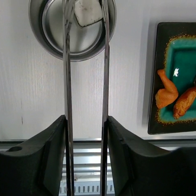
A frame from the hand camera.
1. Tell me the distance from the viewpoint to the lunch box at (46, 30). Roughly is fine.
The camera is 266 millimetres from the lunch box at (46, 30).
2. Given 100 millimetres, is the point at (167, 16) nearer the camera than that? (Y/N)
N
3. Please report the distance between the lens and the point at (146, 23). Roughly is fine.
Approximately 287 millimetres.
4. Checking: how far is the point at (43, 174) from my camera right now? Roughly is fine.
It's about 64 millimetres away.
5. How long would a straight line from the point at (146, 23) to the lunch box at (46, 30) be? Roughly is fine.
approx 177 millimetres
